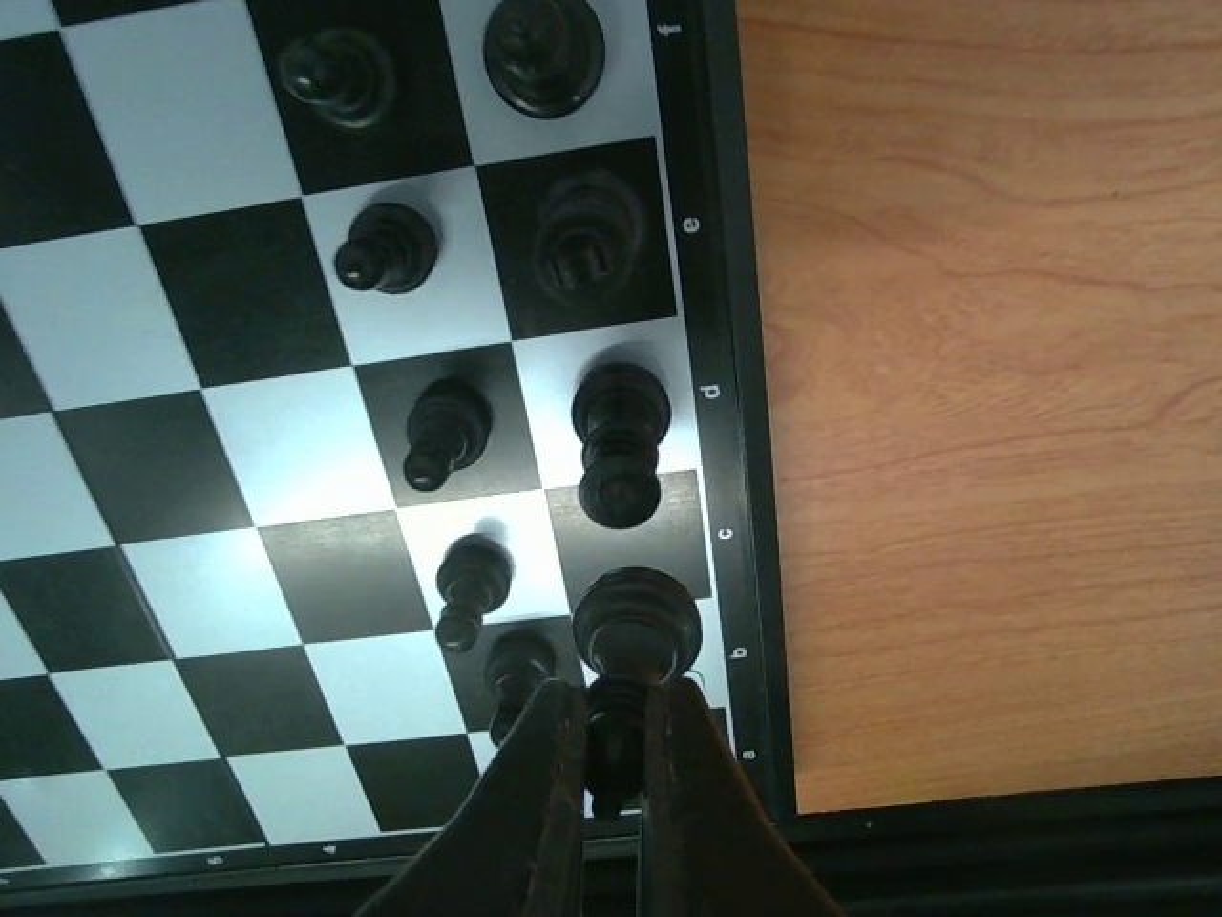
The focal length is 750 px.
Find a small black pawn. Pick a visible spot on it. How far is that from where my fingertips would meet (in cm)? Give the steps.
Where the fingertips would meet: pixel (620, 722), depth ≈ 9.5 cm
Small black pawn: pixel (478, 572), depth ≈ 15.6 cm
Ahead = object depth − fingertip depth = 15.6 − 9.5 = 6.1 cm
Right of the fingertips ≈ -2.9 cm
Down from the fingertips ≈ -1.0 cm
Straight-line distance = √(ahead² + right² + down²) = √(6.1² + (-2.9)² + (-1.0)²) = 6.8 cm
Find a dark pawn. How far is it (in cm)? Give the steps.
Location: (451, 415)
Edges: (413, 407), (471, 465)
Span in pixels = √((471 − 413)² + (465 − 407)²) = 82 px
Real span ≈ 1.6 cm
Distance = focal length × real span / span in pixels = 750 × 1.6 / 82 = 14.6 cm
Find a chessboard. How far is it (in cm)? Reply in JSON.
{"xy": [218, 702], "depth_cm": 18.0}
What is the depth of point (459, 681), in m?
0.176
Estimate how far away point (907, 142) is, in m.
0.142
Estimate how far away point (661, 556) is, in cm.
16.1
